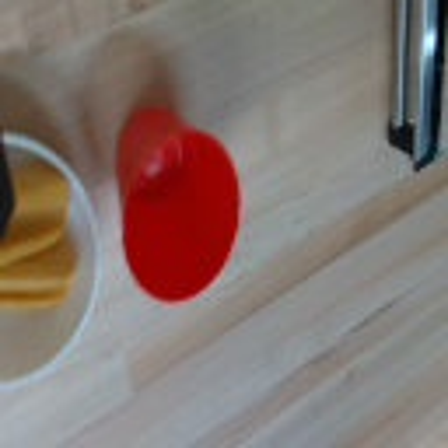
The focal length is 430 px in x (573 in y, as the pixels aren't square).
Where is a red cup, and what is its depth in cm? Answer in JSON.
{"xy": [180, 190], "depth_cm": 32.3}
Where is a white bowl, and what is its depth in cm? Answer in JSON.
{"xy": [33, 344], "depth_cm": 29.3}
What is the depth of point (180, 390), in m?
0.389
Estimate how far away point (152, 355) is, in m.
0.365
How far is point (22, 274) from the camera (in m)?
0.286
